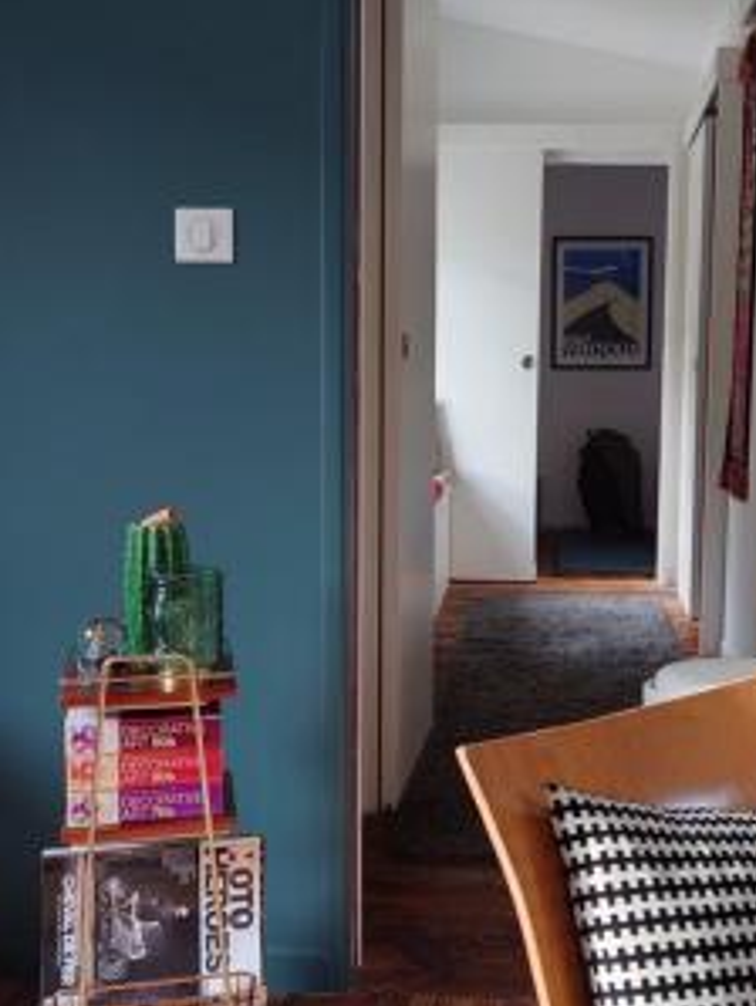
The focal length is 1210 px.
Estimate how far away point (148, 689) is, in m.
1.776
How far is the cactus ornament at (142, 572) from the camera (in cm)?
183.4
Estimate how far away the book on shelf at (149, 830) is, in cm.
180.6
